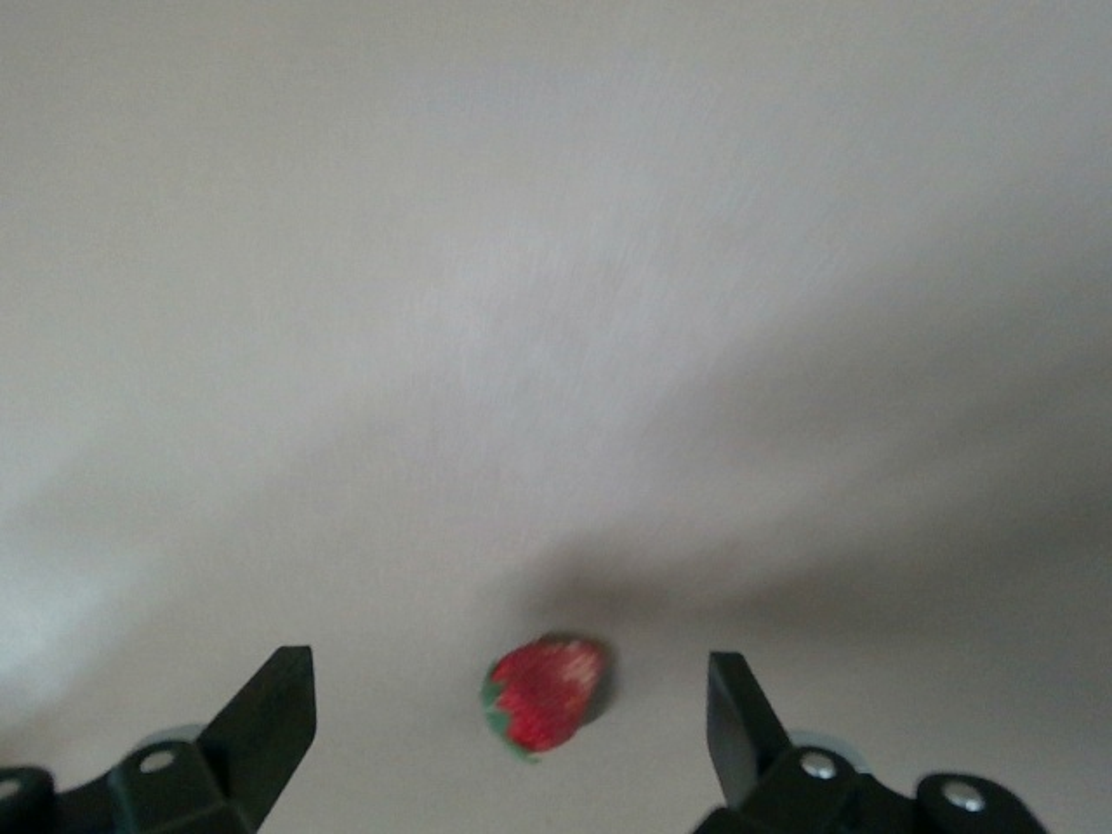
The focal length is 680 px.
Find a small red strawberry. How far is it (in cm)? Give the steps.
Position in the image: (542, 690)
Opposite edges: (488, 721), (610, 660)
Size in the image = sqrt((610 - 488)^2 + (721 - 660)^2) = 136 px
Actual size ≈ 4.2 cm
Depth = focal length * actual size / size in the image = 680 * 4.2 / 136 = 21.0 cm
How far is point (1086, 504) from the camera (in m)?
0.168
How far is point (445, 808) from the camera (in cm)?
24.0
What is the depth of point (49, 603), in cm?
29.0
